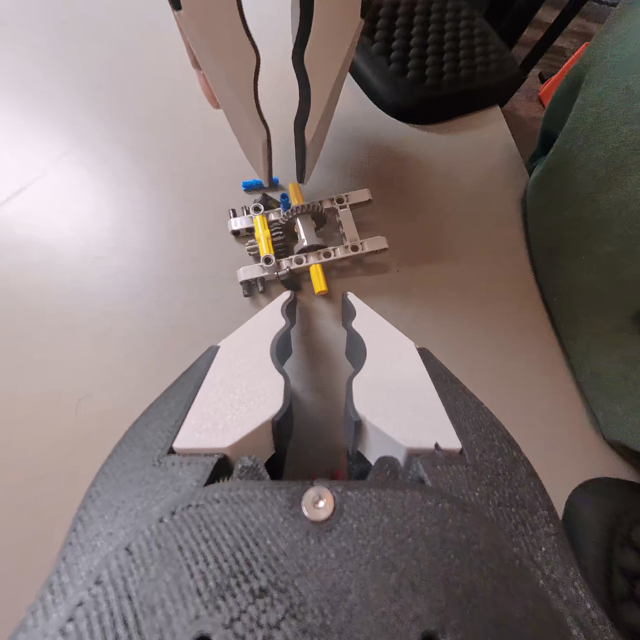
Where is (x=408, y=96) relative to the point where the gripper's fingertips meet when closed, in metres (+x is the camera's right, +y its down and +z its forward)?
(0.071, -0.165, 0.062)

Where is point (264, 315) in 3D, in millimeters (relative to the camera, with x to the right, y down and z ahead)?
(-23, -2, 112)

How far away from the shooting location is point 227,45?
0.316 feet

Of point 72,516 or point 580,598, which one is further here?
point 72,516

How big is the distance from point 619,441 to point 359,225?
22.0cm

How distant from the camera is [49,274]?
0.134 m

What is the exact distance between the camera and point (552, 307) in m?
0.201

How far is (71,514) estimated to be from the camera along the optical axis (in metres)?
0.110

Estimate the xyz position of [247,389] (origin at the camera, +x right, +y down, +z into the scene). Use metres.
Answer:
(-0.021, 0.020, 0.078)

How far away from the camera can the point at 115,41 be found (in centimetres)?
18.4

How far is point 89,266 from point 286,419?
139 millimetres

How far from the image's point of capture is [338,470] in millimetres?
139

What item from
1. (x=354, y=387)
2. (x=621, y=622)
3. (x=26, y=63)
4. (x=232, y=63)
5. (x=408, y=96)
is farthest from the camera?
(x=408, y=96)

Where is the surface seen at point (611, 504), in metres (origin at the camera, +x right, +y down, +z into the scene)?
(0.166, 0.105, 0.153)

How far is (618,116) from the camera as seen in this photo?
0.527 feet

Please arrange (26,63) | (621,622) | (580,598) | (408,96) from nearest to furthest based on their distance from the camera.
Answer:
(580,598), (621,622), (26,63), (408,96)

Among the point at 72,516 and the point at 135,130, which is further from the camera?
the point at 135,130

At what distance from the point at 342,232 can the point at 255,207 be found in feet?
0.174

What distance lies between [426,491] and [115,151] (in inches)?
8.84

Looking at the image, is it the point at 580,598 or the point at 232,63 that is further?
the point at 232,63

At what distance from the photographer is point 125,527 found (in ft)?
0.164

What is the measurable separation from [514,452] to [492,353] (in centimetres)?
13.9

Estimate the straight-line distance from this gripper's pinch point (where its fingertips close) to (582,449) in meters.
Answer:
0.201

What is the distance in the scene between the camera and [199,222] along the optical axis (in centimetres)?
16.1

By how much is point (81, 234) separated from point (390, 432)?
17.9 cm

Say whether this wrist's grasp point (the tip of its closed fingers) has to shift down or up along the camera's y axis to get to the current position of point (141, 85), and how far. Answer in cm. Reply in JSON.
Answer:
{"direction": "up", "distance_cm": 14.1}

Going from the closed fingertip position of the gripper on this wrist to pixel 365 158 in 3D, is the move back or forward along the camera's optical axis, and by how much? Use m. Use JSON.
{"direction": "forward", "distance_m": 0.054}
